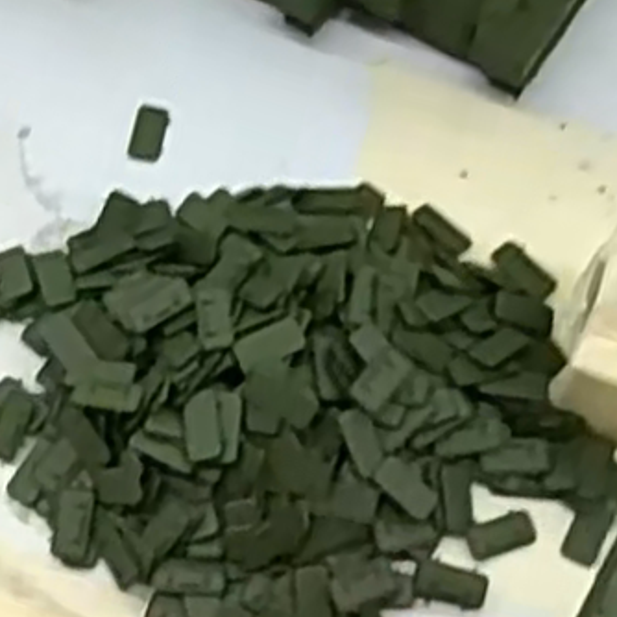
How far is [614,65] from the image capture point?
0.303m

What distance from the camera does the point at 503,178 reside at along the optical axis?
29.1 centimetres

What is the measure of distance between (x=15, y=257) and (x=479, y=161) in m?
0.106

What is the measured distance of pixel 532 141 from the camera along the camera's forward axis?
29.5 cm

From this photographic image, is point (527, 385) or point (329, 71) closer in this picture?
point (527, 385)

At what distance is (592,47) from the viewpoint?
0.305 meters

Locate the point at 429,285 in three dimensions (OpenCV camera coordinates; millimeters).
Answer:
(25, -5, 268)

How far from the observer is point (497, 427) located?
0.851ft

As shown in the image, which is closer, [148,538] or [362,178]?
[148,538]

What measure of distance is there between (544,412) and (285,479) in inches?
2.14

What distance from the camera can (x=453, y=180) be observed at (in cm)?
29.1

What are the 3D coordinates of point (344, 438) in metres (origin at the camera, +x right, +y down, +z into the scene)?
(0.007, 0.026, 0.252)

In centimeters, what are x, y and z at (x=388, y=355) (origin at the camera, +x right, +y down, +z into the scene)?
(1.6, 0.9, 25.7)

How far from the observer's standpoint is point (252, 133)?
0.294 m

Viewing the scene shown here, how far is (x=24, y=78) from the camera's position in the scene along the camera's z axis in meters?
0.299

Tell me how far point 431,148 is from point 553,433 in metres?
0.074

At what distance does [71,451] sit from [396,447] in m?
0.066

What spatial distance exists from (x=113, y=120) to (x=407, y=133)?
68mm

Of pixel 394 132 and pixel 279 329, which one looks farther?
pixel 394 132

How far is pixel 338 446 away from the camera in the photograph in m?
0.254
